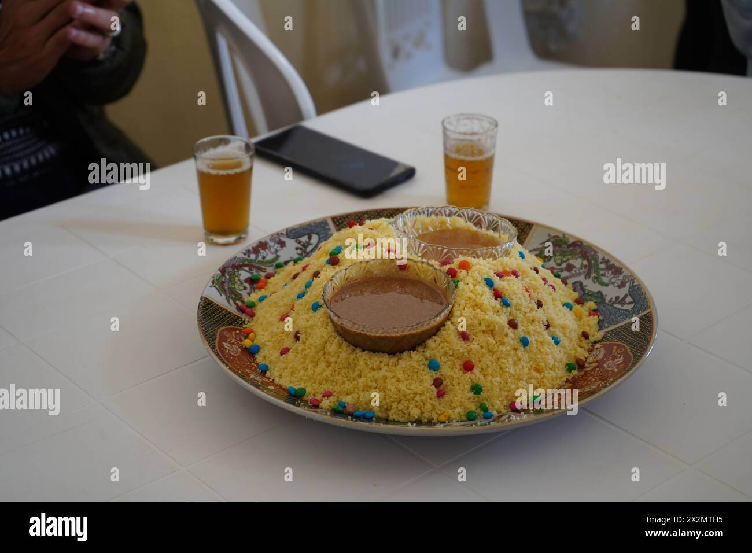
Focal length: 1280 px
I'd like to know the width of the glass bowl of brown sauce at pixel (389, 304). Answer in cm. 9.3
Before the grasp: does the glass of tea at pixel (225, 185) fit within a 2.2 centimetres grip aperture? no
What's the small clear glass bowl at pixel (394, 332)'s width in cm? 9.0
If you measured the decorative ceramic platter with a tape, what would you get along its longest side in cm? 35.7
Longest visible extent of the glass of tea at pixel (225, 185) in cm? 9.7
How far from the black smartphone at pixel (333, 161) is the decorative ceramic platter at pixel (566, 260) in cm? 32.9
Need the closer of the decorative ceramic platter and the small clear glass bowl at pixel (394, 332) to the camera. small clear glass bowl
